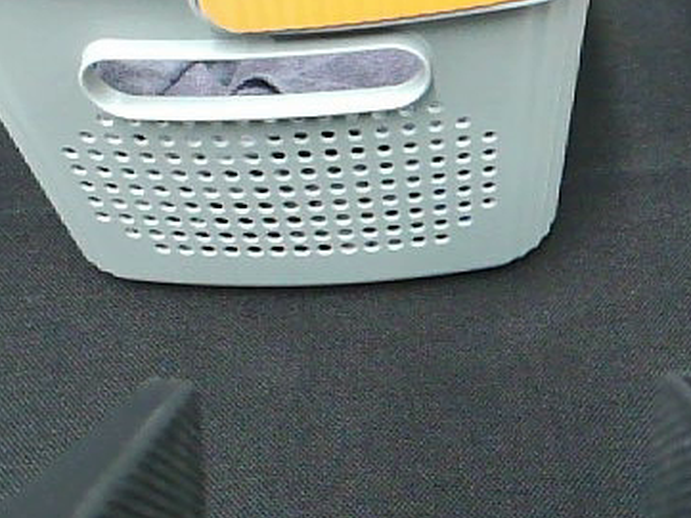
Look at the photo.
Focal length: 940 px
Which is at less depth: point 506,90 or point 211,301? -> Pretty sure it's point 506,90.
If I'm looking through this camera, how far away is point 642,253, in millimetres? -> Roughly 429 millimetres from the viewpoint.
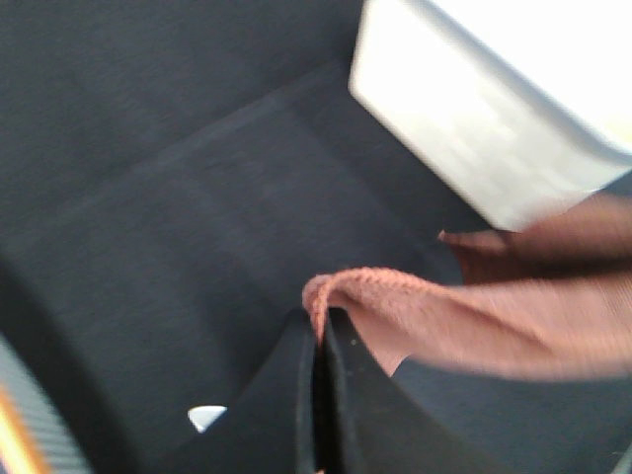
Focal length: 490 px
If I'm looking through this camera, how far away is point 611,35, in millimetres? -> Roughly 614 millimetres from the viewpoint.
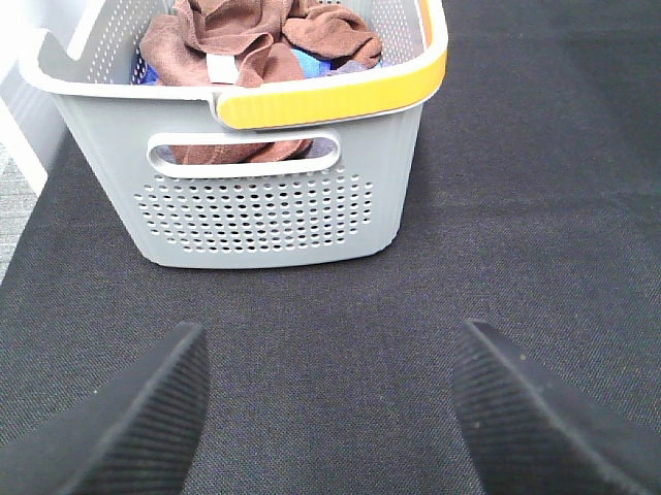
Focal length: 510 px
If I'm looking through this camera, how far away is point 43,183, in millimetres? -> Roughly 560 millimetres from the viewpoint.
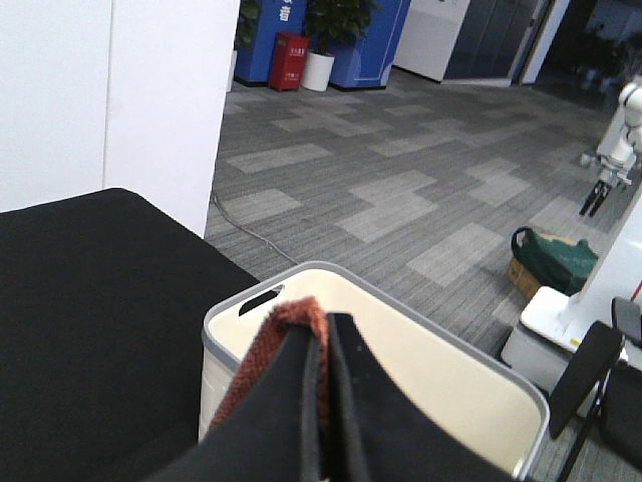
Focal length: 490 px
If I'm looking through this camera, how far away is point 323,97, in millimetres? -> Roughly 5115 millimetres from the viewpoint.
